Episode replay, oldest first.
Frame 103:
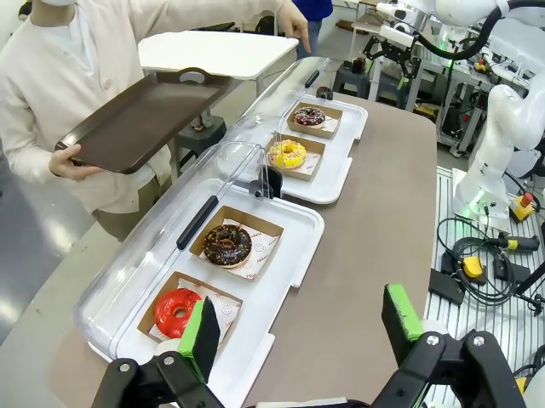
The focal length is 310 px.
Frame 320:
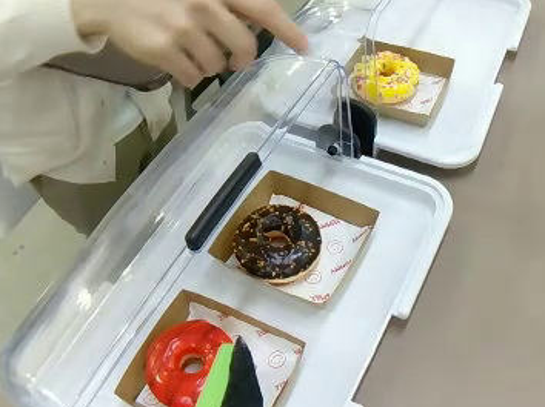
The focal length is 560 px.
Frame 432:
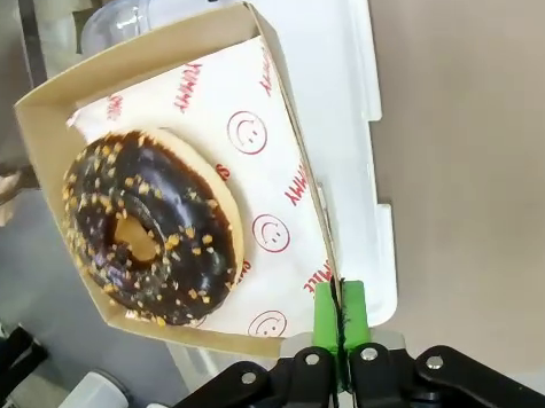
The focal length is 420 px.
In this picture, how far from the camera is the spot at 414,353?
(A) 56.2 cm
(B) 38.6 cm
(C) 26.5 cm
A

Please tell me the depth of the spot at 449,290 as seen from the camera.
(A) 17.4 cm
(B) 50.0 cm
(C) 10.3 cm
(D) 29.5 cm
B

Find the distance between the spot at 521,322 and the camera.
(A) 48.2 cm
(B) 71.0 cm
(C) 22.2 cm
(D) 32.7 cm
A

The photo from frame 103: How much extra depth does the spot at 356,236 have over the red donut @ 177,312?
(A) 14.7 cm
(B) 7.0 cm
A

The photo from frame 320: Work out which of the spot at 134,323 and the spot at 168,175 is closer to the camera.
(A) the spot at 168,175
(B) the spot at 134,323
B

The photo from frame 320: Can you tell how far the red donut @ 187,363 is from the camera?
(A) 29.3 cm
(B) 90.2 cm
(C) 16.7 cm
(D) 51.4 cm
D

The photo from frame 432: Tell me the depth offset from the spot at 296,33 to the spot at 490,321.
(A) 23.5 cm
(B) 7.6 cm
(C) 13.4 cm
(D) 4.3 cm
B

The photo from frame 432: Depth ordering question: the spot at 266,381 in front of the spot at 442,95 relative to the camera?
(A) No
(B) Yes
B

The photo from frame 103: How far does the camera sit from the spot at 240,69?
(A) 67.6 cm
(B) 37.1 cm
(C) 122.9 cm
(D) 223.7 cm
C

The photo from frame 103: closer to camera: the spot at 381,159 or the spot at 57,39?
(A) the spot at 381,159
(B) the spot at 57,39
B

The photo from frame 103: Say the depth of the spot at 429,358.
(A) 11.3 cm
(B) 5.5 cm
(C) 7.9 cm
C

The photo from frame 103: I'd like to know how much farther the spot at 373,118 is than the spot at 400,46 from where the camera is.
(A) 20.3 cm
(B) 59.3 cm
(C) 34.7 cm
C

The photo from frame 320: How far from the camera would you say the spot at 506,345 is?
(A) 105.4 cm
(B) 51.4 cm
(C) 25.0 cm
B

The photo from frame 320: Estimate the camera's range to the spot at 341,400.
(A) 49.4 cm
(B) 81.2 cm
A

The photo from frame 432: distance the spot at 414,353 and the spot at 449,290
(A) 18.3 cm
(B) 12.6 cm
B

